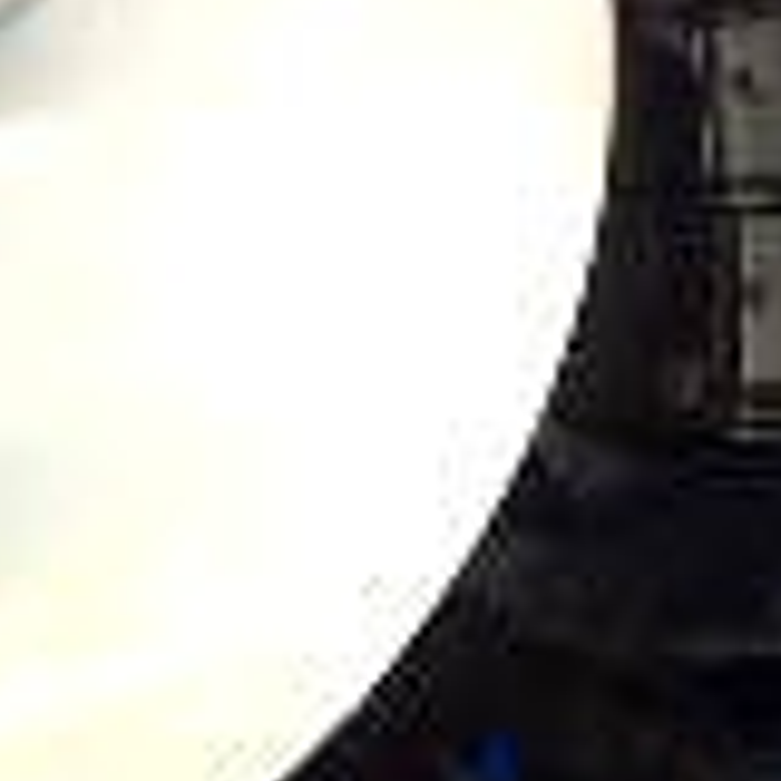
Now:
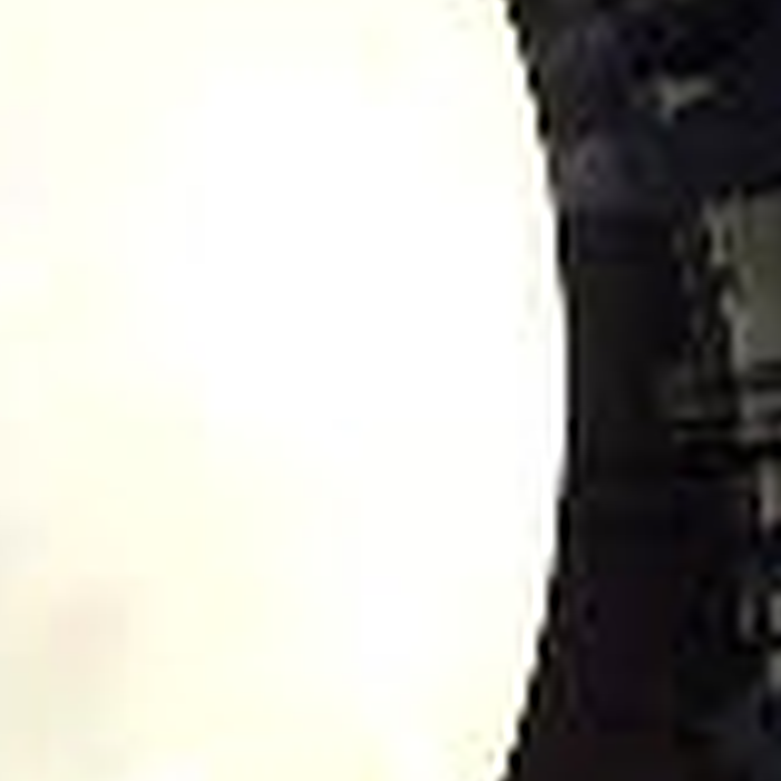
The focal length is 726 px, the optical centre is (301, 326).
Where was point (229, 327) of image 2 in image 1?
[394, 88]
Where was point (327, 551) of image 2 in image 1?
[424, 255]
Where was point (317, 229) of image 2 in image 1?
[455, 51]
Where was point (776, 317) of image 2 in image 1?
out of view
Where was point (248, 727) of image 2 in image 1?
[355, 351]
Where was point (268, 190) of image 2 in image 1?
[430, 16]
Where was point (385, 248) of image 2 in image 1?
[494, 80]
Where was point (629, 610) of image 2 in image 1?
[595, 571]
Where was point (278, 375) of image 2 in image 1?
[417, 130]
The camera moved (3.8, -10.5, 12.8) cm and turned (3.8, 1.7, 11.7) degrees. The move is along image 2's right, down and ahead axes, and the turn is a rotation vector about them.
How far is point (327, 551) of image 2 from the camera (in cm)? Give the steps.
Match in image 1: (424, 255)
Lens distortion: small
With the camera's turn undone = (424, 255) rotated by (-3.8, -1.7, -11.7) degrees = (390, 282)
Disparity in y = 282 - 551 = -269 px
Pixels from centre = 282 - 326 = -44 px
Depth = (focal length * move down - pixels from centre * move ahead) / disparity = (726 * (-10.5) - (-44) * 12.8) / (-269) = (-7623 - (-563.2)) / (-269) = -7059.8 / (-269) = 26.2 cm
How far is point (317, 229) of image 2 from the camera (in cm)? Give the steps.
Match in image 1: (455, 51)
Lens distortion: too large to triangulate
Estimated depth: about 27.4 cm
